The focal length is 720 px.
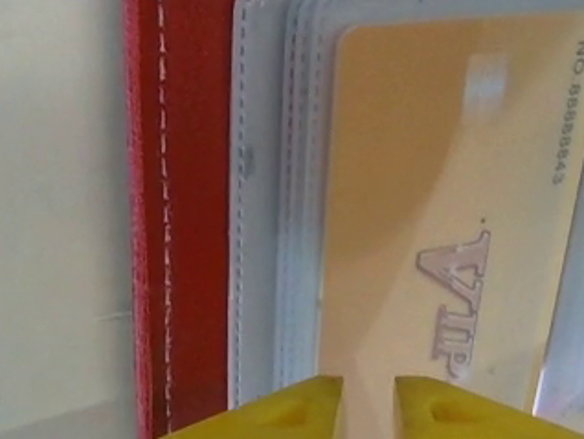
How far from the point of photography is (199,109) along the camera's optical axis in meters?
0.084

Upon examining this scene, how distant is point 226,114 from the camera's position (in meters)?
0.086

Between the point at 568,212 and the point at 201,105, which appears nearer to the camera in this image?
the point at 201,105

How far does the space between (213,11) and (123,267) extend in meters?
0.035

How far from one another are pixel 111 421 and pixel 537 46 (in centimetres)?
8.0

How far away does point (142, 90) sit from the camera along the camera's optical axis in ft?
0.261

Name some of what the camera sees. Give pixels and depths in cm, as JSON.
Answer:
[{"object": "sleeved credit card", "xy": [460, 182], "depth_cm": 10.6}, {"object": "card holder", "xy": [184, 166], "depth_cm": 8.6}]

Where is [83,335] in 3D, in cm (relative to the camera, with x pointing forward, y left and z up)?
(9.6, 2.6, -1.4)

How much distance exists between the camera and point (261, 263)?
3.78 inches

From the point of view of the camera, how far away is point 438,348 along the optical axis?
0.119 m

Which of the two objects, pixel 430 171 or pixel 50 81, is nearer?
pixel 50 81

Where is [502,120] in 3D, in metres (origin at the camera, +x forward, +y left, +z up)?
(0.105, -0.031, 0.015)

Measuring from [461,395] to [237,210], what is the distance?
0.114 ft

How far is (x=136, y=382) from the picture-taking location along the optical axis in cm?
10.3

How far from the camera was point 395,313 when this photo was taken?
0.110 metres

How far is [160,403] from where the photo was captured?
0.099m

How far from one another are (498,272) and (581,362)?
0.154 ft

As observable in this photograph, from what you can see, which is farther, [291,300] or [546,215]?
[546,215]
